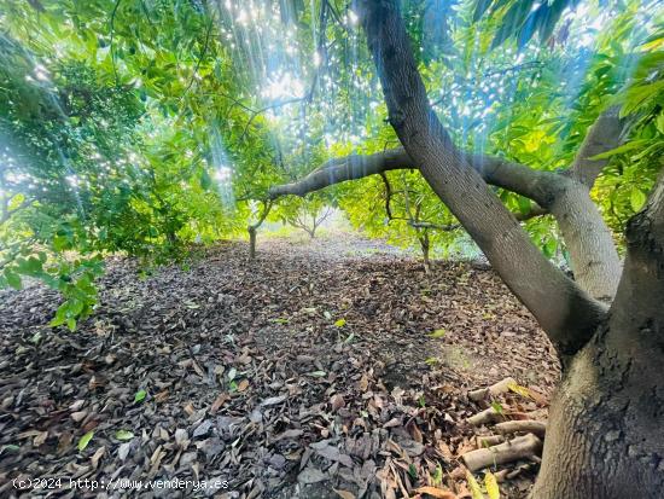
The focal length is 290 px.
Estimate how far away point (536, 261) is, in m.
0.963
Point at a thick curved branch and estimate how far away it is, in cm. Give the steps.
Position in the image: (526, 184)
Endpoints: (273, 189), (599, 213)
Apparent span = sqrt((599 - 273)**2 + (213 - 189)**2) = 327 px
Real span ~ 132.3 cm
Distance = focal length * real span / apparent span = 290 * 132.3 / 327 = 117.3 cm
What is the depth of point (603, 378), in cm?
78.9
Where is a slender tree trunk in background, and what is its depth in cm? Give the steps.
Position in the image: (255, 228)
Endpoints: (249, 259), (267, 201)
Apparent span = sqrt((267 - 249)**2 + (259 - 201)**2) = 61 px
Real span ~ 79.4 cm
Distance = focal length * real span / apparent span = 290 * 79.4 / 61 = 377.5 cm
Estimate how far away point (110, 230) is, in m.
1.512
